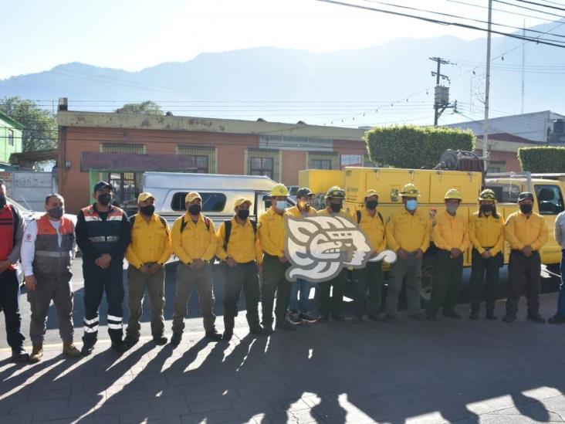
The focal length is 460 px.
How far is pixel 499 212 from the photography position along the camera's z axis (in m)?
7.54

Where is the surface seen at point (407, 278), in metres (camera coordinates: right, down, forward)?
(1.83, 0.98, 6.75)

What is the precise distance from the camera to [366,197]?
659cm

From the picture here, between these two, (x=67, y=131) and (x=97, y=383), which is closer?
(x=97, y=383)

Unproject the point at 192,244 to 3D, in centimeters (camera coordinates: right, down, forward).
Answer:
(-107, 38, 545)

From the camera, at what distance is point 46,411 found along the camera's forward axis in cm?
375

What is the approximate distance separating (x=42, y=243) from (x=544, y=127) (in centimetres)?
4824

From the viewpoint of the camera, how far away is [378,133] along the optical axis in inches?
810

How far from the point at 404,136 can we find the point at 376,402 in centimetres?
1748

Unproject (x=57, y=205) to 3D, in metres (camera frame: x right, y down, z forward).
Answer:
(-2.43, -0.07, 4.95)

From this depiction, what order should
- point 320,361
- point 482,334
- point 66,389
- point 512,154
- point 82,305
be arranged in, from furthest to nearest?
point 512,154 → point 82,305 → point 482,334 → point 320,361 → point 66,389

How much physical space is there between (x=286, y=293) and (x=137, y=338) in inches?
76.7

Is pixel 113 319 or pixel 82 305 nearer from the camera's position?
pixel 113 319

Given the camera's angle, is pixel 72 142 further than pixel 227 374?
Yes

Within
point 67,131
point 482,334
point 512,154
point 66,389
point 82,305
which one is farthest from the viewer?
point 512,154

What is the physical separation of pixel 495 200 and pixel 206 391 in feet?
16.3

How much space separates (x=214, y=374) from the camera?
15.1ft

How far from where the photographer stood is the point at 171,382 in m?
4.38

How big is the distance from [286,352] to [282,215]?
1729 mm

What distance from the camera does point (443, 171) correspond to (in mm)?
7637

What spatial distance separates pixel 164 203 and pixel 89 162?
9.85 m

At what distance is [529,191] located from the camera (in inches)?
321

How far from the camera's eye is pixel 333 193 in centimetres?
629
